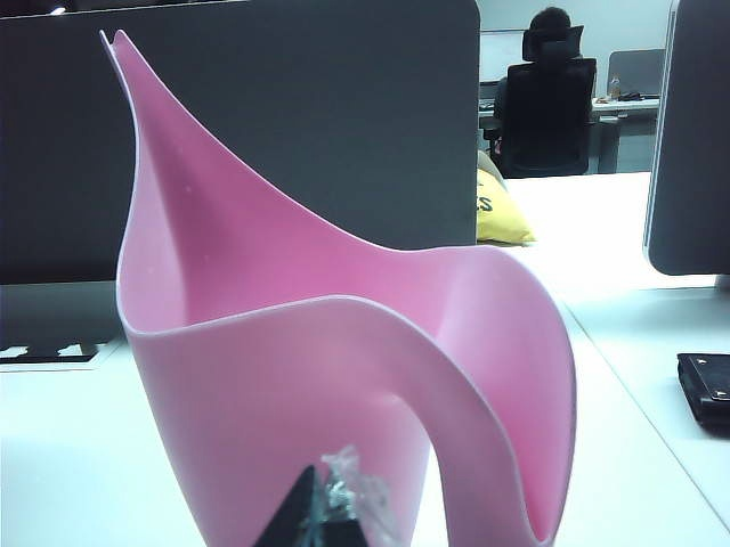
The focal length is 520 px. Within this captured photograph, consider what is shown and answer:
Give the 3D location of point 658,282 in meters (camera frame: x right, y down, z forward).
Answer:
(0.361, 0.013, 0.655)

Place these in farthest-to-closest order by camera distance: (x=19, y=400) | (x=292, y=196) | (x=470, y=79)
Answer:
1. (x=292, y=196)
2. (x=470, y=79)
3. (x=19, y=400)

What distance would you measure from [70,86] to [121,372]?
0.318m

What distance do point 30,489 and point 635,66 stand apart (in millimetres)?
4427

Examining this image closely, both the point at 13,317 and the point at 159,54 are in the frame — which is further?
the point at 13,317

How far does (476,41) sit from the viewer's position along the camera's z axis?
1.754ft

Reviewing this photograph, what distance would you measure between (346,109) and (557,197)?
0.694 meters

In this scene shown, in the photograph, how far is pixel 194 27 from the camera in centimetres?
54.3

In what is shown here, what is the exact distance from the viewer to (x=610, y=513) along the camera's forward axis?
0.320 m

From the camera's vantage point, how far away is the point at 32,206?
621 mm

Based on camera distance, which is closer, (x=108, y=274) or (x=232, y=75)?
(x=232, y=75)

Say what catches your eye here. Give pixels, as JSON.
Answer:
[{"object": "watering can", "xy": [332, 354]}]

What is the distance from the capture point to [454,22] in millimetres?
529

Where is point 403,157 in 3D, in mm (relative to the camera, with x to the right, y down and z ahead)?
(35, -127, 578)

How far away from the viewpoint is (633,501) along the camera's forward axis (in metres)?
0.328

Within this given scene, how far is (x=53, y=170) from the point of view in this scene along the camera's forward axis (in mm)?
604

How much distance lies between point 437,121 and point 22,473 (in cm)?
49.0

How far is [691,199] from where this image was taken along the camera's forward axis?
1.911 feet
